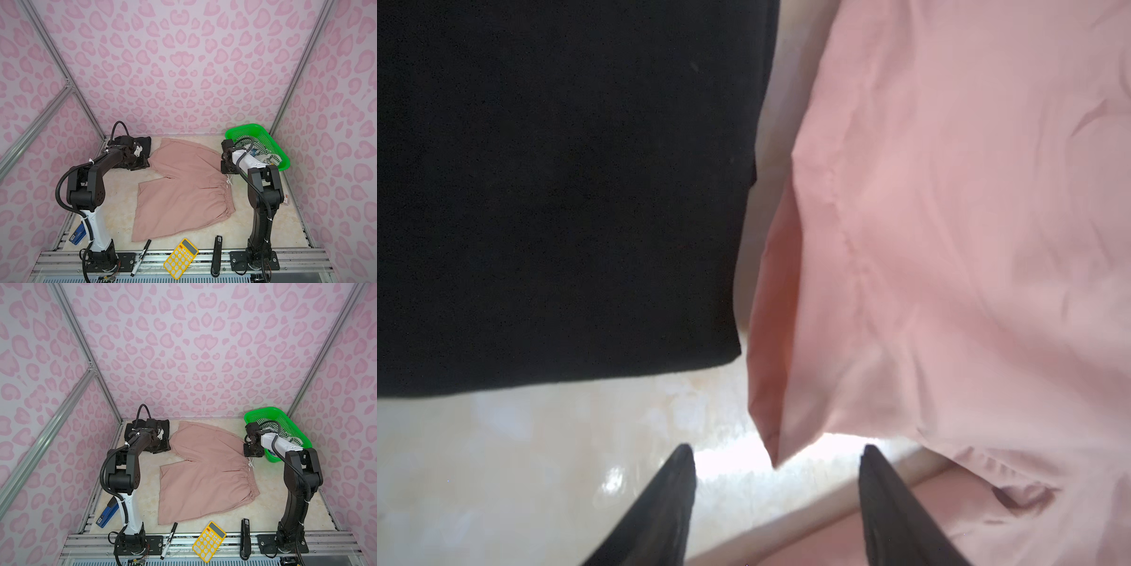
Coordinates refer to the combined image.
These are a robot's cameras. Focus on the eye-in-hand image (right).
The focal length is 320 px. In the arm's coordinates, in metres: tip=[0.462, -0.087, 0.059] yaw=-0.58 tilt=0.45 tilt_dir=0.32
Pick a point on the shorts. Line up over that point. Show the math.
Shorts: pixel (994, 246)
Spot straight below the gripper: (764, 443)
Offset right in the picture ≈ 0.130 m
Offset up in the picture ≈ 0.060 m
Picture right, in the arm's axes = (cos(yaw), sin(yaw)) = (cos(-0.58), sin(-0.58)) = (0.836, -0.548)
Picture up, in the arm's axes = (-sin(yaw), cos(yaw)) = (0.548, 0.836)
Move = offset right · picture right + offset up · picture up = 0.130 · (0.836, -0.548) + 0.060 · (0.548, 0.836) = (0.142, -0.021) m
New position = tip + move = (0.462, -0.087) + (0.142, -0.021) = (0.604, -0.108) m
Length of the move = √(0.142² + (-0.021)²) = 0.144 m
Already lined up (within 0.02 m)? 0.144 ≥ 0.02, so no
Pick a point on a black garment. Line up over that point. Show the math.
Black garment: pixel (530, 196)
Spot straight below the gripper: (764, 443)
Offset right in the picture ≈ -0.061 m
Offset up in the picture ≈ 0.073 m
Picture right, in the arm's axes = (cos(yaw), sin(yaw)) = (cos(-0.58), sin(-0.58)) = (0.836, -0.548)
Picture up, in the arm's axes = (-sin(yaw), cos(yaw)) = (0.548, 0.836)
Move = offset right · picture right + offset up · picture up = -0.061 · (0.836, -0.548) + 0.073 · (0.548, 0.836) = (-0.011, 0.094) m
New position = tip + move = (0.462, -0.087) + (-0.011, 0.094) = (0.451, 0.007) m
Length of the move = √((-0.011)² + 0.094²) = 0.095 m
Already lined up (within 0.02 m)? 0.095 ≥ 0.02, so no
